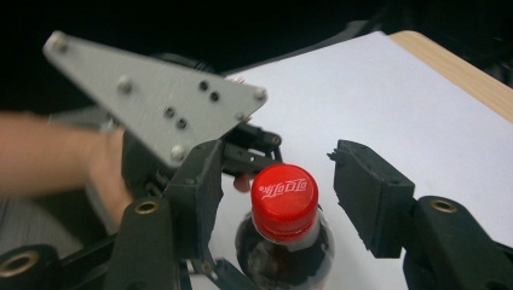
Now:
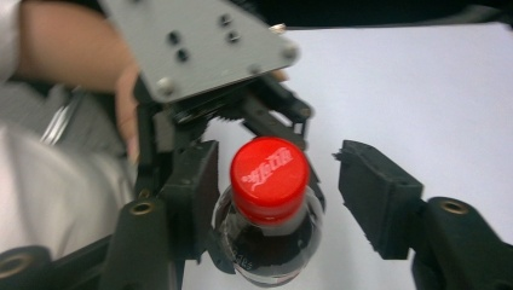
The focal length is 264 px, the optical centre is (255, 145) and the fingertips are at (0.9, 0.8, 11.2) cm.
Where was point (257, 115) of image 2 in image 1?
[239, 156]
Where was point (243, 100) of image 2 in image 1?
[223, 148]
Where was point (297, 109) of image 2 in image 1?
[268, 140]
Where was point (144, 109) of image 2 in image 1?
[139, 185]
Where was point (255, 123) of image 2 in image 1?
[238, 164]
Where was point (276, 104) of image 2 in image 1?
[248, 142]
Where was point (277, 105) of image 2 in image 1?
[249, 143]
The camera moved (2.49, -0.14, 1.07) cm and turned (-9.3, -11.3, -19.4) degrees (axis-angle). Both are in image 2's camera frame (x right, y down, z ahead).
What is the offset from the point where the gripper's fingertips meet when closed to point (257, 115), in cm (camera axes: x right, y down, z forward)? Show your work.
Same point in image 1: (239, 156)
Lens distortion: small
Corrected for the turn = (239, 156) rotated by (9.3, 11.3, 19.4) degrees = (295, 116)
Parallax in x = 295 - 257 = 38 px
Pixels from centre = 295 - 255 = 40 px
Depth = (focal length · move right - pixels from centre · move ahead) / parallax = (264 · 2.49 - 40 · 1.07) / 38 = (657.36 - 42.8) / 38 = 614.56 / 38 = 16.2 cm
Right of the camera = (x - centre x) · depth / focal length = (257 - 255) · 16.2 / 264 = 0.1 cm
Down from the camera = (y - centre y) · depth / focal length = (115 - 145) · 16.2 / 264 = -1.8 cm
From the fingertips = (right, down, depth) - fingertips = (0.1, -1.8, 16.2) - (0.9, 0.8, 11.2) = (-0.8, -2.6, 5.0) cm
Between the fingers? no
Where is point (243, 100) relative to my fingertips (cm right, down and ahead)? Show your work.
Same point in image 1: (223, 148)
Lens distortion: small
Corrected for the turn = (223, 148) rotated by (9.3, 11.3, 19.4) degrees = (282, 103)
Parallax in x = 282 - 243 = 39 px
Pixels from centre = 282 - 255 = 27 px
Depth = (focal length · move right - pixels from centre · move ahead) / parallax = (264 · 2.49 - 27 · 1.07) / 39 = (657.36 - 28.89) / 39 = 628.47 / 39 = 16.1 cm
Right of the camera = (x - centre x) · depth / focal length = (243 - 255) · 16.1 / 264 = -0.7 cm
Down from the camera = (y - centre y) · depth / focal length = (100 - 145) · 16.1 / 264 = -2.7 cm
From the fingertips = (right, down, depth) - fingertips = (-0.7, -2.7, 16.1) - (0.9, 0.8, 11.2) = (-1.6, -3.5, 4.9) cm
Between the fingers? no
